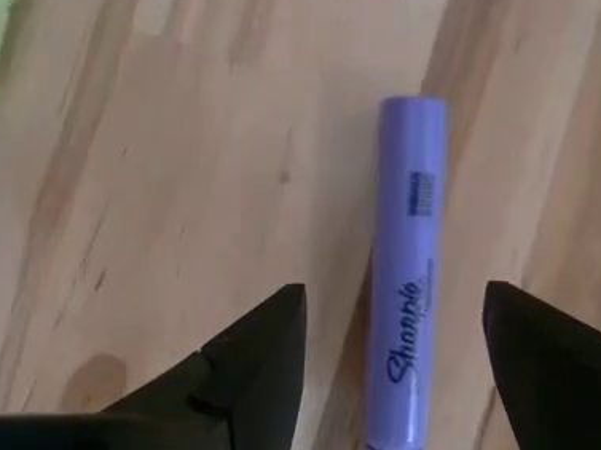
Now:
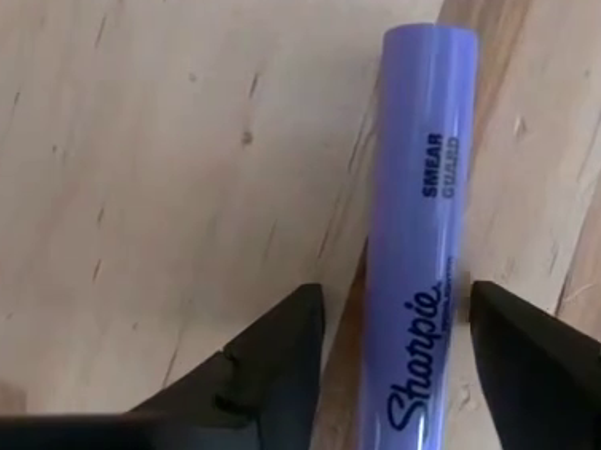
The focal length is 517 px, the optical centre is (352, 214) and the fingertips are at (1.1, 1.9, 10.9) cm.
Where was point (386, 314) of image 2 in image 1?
[384, 298]
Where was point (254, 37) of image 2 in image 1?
[288, 104]
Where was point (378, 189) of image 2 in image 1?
[378, 209]
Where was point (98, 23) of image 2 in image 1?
[180, 98]
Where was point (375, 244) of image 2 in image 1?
[377, 248]
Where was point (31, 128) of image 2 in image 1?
[133, 173]
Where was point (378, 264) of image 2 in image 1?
[378, 262]
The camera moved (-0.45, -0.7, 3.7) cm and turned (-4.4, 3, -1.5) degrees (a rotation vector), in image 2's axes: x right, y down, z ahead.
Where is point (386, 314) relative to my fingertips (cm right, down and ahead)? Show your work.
Same point in image 1: (384, 298)
Lens distortion: small
Corrected for the turn = (384, 298) rotated by (4.4, -3, 1.5) degrees = (355, 258)
Disparity in y = 258 - 314 = -56 px
Pixels from centre = 258 - 214 = 44 px
Depth = (focal length * move down - pixels from centre * move ahead) / disparity = (517 * (-0.7) - 44 * 3.7) / (-56) = (-361.9 - 162.8) / (-56) = -524.7 / (-56) = 9.4 cm
Right of the camera = (x - centre x) * depth / focal length = (386 - 352) * 9.4 / 517 = 0.6 cm
Down from the camera = (y - centre y) * depth / focal length = (314 - 214) * 9.4 / 517 = 1.8 cm
From the fingertips = (right, down, depth) - fingertips = (0.6, 1.8, 9.4) - (1.1, 1.9, 10.9) = (-0.5, -0.1, -1.5) cm
Between the fingers? yes
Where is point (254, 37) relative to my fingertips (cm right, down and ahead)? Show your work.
Same point in image 1: (288, 104)
Lens distortion: small
Corrected for the turn = (288, 104) rotated by (4.4, -3, 1.5) degrees = (262, 59)
Disparity in y = 59 - 37 = 22 px
Pixels from centre = 59 - 214 = -155 px
Depth = (focal length * move down - pixels from centre * move ahead) / disparity = (517 * (-0.7) - (-155) * 3.7) / 22 = (-361.9 - (-573.5)) / 22 = 211.6 / 22 = 9.6 cm
Right of the camera = (x - centre x) * depth / focal length = (254 - 352) * 9.6 / 517 = -1.8 cm
Down from the camera = (y - centre y) * depth / focal length = (37 - 214) * 9.6 / 517 = -3.3 cm
From the fingertips = (right, down, depth) - fingertips = (-1.8, -3.3, 9.6) - (1.1, 1.9, 10.9) = (-2.9, -5.2, -1.3) cm
Between the fingers? no
